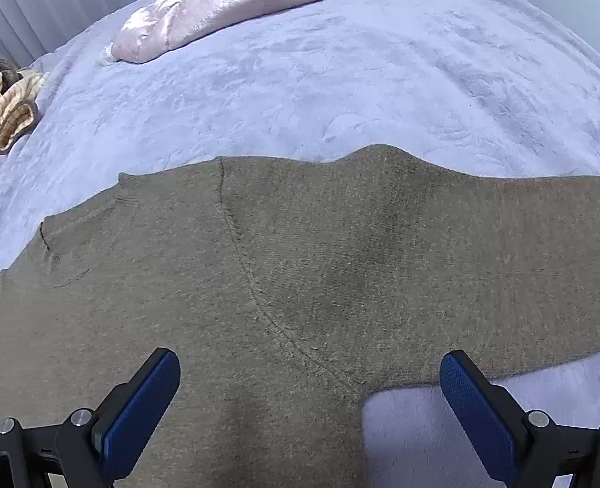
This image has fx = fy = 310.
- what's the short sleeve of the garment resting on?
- It's a long sleeve, on a pale lavender plush cover.
- I want to know how far the spot at (294, 117) is from the camera.
- About 25.1 cm.
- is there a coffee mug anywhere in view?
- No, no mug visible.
- Say the depth of the olive-brown knit sweater at (305, 260).
- Approximately 17.9 cm.
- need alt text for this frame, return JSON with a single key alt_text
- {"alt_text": "A knit top laid flat on a soft plush cover, with two gripper fingers in the foreground."}
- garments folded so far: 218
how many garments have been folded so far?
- 218 garments have been folded so far.
- Checking: how far is the spot at (123, 232) from my camera right now?
- 23.1 cm or so.
